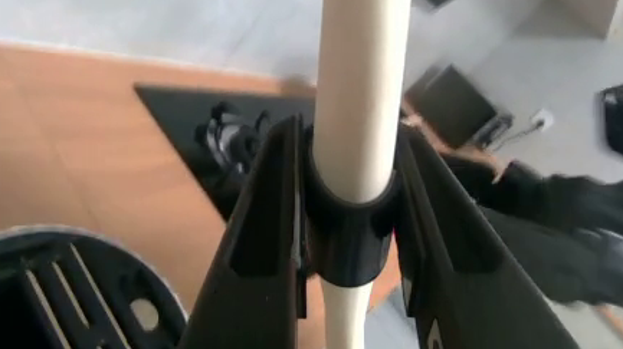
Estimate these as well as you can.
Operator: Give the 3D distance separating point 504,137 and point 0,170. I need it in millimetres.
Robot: 1997 mm
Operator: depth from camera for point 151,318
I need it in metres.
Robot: 0.268 m
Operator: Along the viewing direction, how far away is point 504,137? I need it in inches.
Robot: 82.2 in
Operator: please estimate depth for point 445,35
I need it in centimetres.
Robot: 160.0 cm
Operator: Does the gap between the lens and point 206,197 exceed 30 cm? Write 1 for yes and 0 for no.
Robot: 1
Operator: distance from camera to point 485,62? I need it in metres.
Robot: 2.114 m
